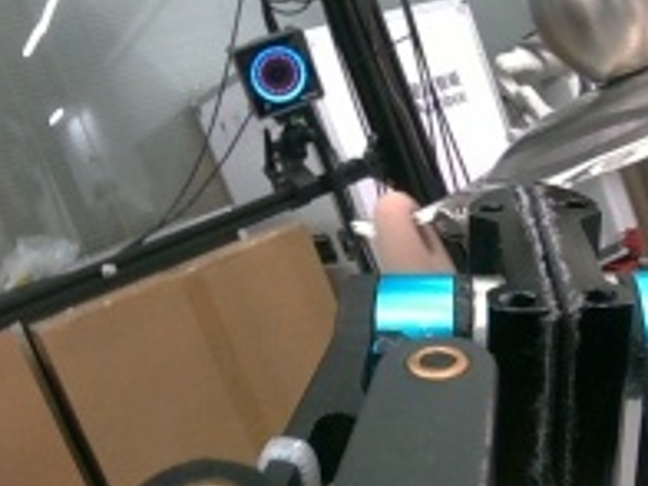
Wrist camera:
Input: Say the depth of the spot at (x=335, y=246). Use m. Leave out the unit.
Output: 2.30
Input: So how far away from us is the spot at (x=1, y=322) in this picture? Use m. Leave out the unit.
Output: 1.14
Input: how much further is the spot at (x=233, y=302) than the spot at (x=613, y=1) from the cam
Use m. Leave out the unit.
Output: 1.90
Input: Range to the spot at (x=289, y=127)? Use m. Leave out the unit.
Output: 1.31
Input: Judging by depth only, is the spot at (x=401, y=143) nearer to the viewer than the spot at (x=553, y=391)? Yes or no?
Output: no
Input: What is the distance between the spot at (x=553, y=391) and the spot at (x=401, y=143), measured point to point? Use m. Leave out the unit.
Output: 1.34
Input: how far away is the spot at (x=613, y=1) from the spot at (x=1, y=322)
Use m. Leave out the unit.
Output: 1.15
